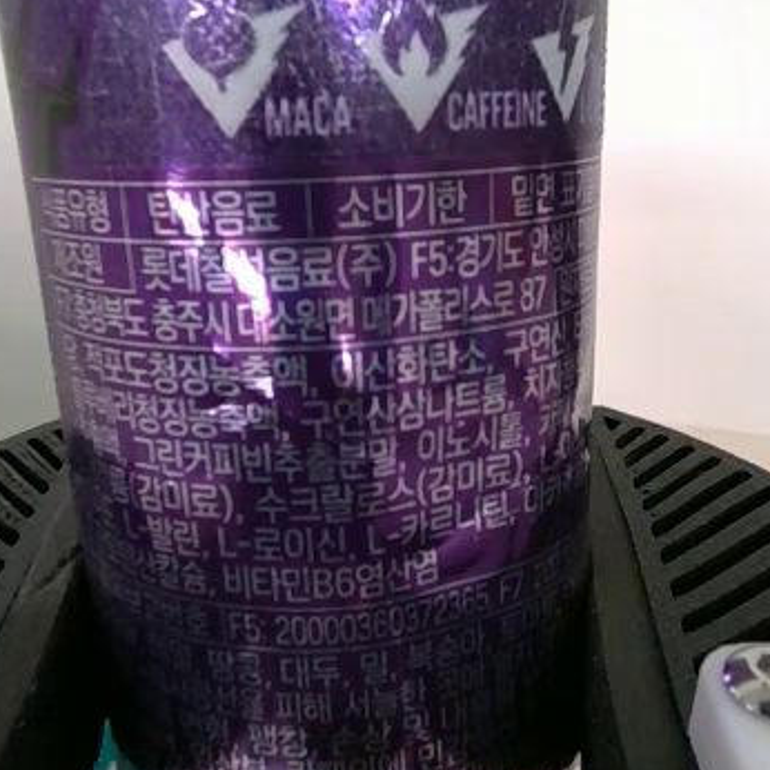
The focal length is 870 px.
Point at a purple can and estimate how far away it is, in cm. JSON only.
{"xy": [308, 58], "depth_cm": 6.6}
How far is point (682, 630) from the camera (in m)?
0.080
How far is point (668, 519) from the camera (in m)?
0.097
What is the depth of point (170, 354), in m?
0.073
